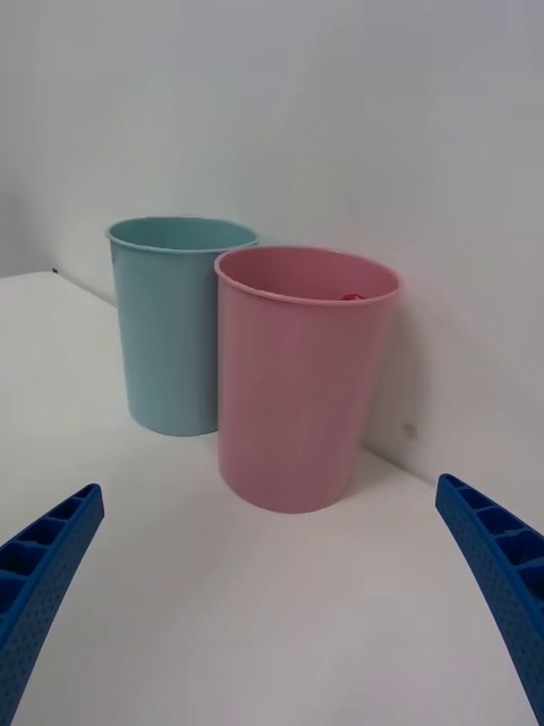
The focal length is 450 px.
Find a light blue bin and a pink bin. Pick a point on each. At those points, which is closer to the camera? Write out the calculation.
Light blue bin: pixel (176, 324), depth ≈ 45.1 cm
Pink bin: pixel (304, 391), depth ≈ 36.6 cm
Depths: 36.6 < 45.1
Answer: pink bin
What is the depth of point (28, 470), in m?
0.46
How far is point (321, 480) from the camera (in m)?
0.42
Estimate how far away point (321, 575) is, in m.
0.38
